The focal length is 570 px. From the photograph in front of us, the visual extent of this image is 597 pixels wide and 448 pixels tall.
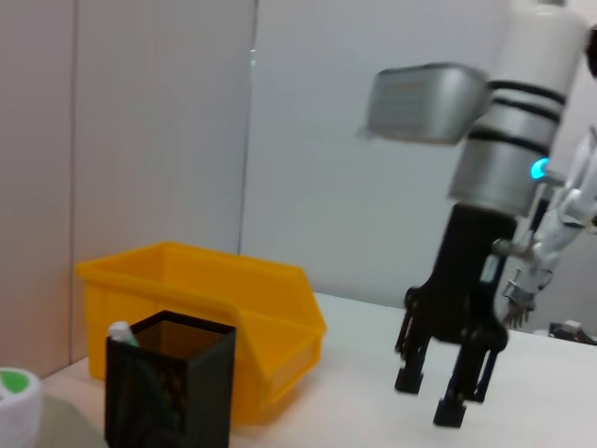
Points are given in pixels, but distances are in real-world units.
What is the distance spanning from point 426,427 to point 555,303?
80.80 inches

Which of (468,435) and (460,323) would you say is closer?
(460,323)

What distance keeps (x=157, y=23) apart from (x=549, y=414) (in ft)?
1.970

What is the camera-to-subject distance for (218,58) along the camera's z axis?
0.804 meters

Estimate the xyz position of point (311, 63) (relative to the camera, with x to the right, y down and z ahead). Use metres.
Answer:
(0.029, -0.251, 0.880)

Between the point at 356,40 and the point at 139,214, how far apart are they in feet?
1.384

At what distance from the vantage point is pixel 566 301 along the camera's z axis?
2.336m

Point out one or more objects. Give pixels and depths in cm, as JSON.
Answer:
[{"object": "pen holder", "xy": [169, 386], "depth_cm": 40.0}]

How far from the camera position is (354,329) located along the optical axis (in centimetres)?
77.0

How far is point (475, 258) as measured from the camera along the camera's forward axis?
322 millimetres

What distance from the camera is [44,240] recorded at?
1.787 feet

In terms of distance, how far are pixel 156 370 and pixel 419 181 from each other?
0.576 metres

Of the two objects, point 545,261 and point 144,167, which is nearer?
point 144,167

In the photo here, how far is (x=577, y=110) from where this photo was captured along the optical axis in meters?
2.219

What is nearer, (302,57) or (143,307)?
(143,307)

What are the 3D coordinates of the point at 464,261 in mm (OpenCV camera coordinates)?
(98, 20, 325)

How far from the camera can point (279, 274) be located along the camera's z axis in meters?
0.602

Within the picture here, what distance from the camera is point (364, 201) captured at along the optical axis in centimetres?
89.7
